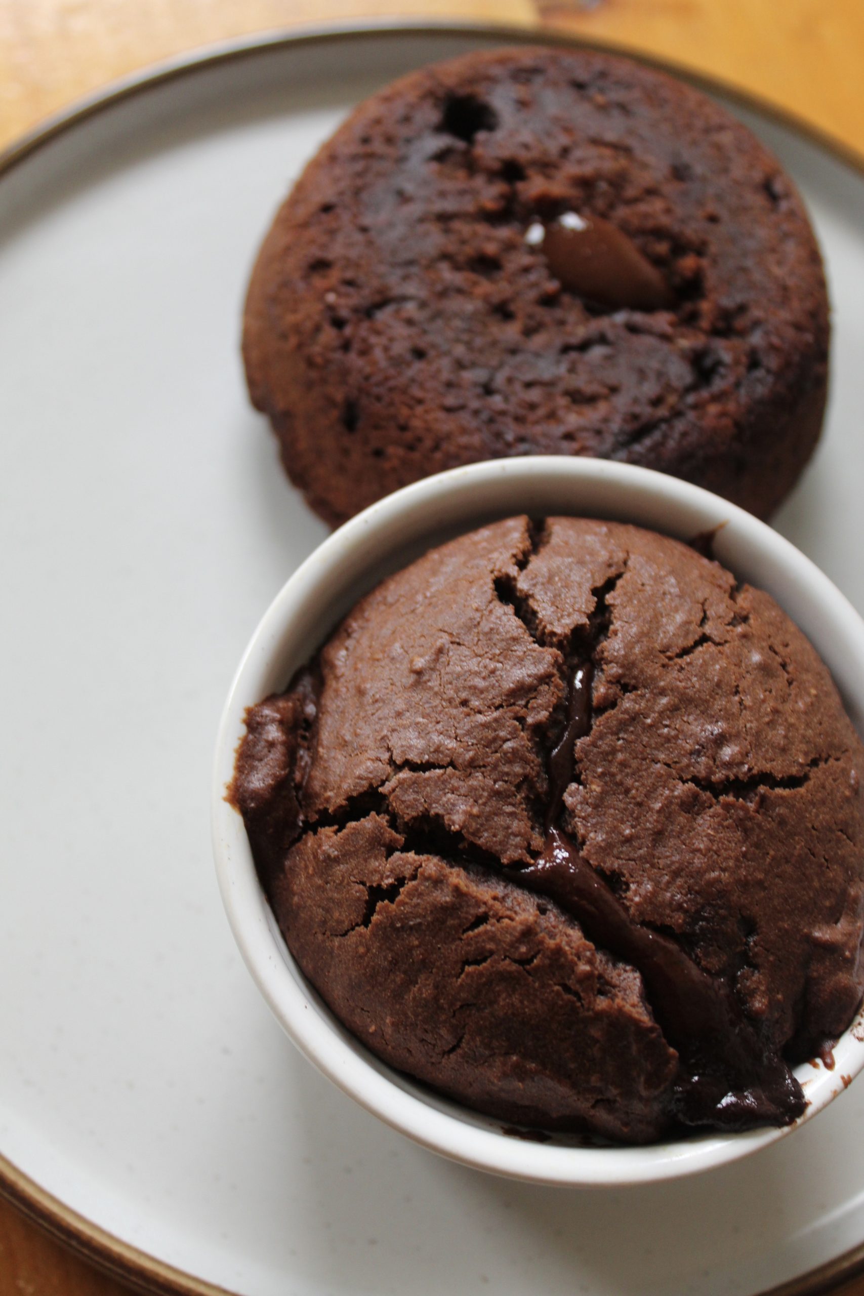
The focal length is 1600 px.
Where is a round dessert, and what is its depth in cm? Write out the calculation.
Position in the image: (539, 287)
Opposite edges: (249, 292), (824, 281)
Apparent size = √((824 − 249)² + (292 − 281)²) = 575 px
Physical size ≈ 8.2 cm
Distance from the camera = focal length × physical size ÷ apparent size = 1600 × 8.2 ÷ 575 = 22.8 cm
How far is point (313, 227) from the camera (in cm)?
22.9
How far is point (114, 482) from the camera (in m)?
0.249
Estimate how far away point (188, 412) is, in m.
0.254
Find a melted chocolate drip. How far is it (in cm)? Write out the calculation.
Position in the image: (663, 967)
Opposite edges: (570, 679), (756, 1123)
Apparent size = √((756 − 570)² + (1123 − 679)²) = 481 px
Physical size ≈ 5.6 cm
Distance from the camera = focal length × physical size ÷ apparent size = 1600 × 5.6 ÷ 481 = 18.6 cm
